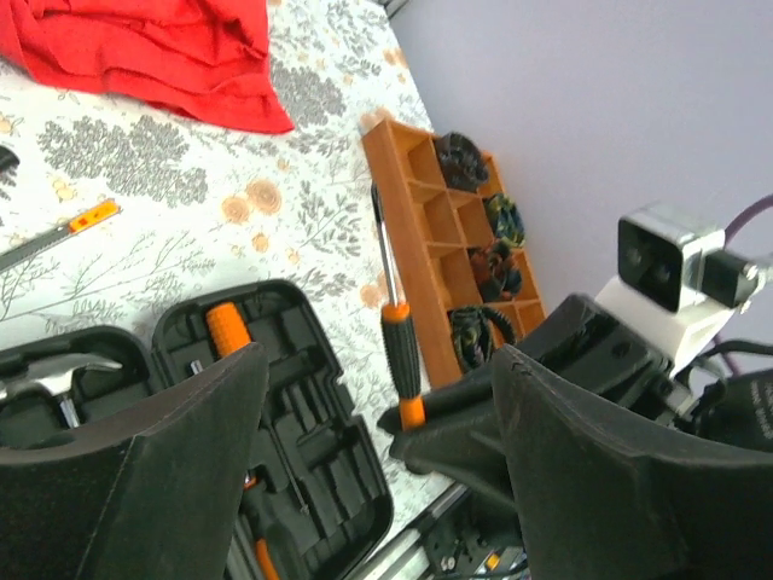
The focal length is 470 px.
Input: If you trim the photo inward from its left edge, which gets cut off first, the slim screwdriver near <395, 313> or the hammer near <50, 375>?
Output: the hammer
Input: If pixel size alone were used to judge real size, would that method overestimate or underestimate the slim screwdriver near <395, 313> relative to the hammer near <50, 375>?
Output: overestimate
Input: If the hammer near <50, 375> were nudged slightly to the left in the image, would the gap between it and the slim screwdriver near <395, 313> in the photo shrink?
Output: no
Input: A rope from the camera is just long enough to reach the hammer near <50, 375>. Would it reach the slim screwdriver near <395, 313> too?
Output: yes
